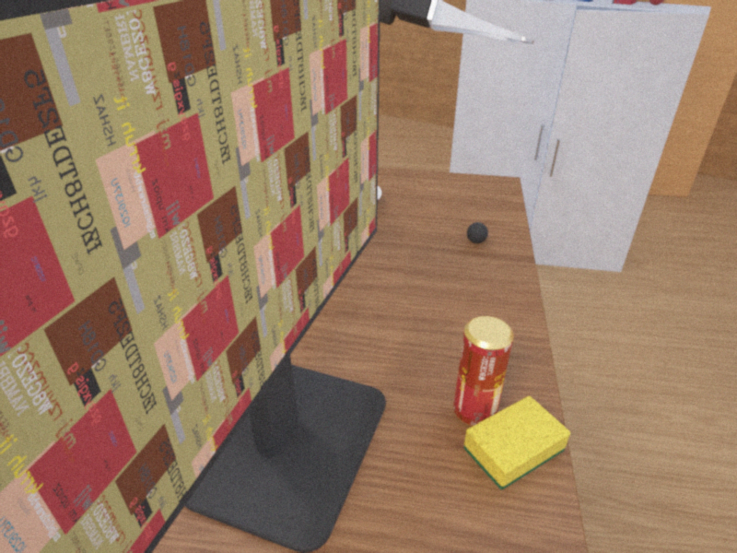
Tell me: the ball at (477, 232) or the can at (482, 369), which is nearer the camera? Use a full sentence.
Of the ball at (477, 232) and the can at (482, 369), the one in front from the camera's view is the can.
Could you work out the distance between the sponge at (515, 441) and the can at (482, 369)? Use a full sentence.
Measured point to point, the sponge at (515, 441) and the can at (482, 369) are 8.8cm apart.
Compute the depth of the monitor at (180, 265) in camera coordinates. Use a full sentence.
Measured from the camera, the monitor at (180, 265) is 33.4cm away.
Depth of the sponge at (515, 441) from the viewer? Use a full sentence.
Along the camera's viewing axis, the sponge at (515, 441) is 56.8cm out.
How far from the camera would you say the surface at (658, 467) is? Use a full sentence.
The depth at the surface at (658, 467) is 152.9cm.
